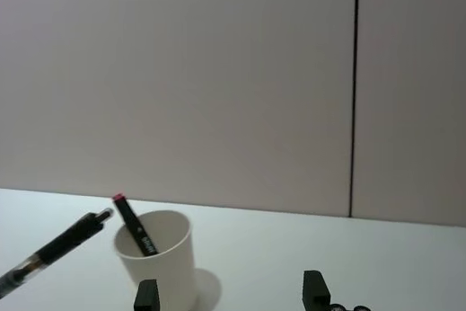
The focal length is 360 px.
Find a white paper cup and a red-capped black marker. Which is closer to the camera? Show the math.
White paper cup: pixel (160, 261), depth ≈ 35.6 cm
Red-capped black marker: pixel (135, 225), depth ≈ 39.8 cm
Compare the depths: 35.6 < 39.8
Closer to the camera: white paper cup
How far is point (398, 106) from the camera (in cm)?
42.9
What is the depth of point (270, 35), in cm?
43.8
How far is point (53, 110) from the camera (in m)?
0.632
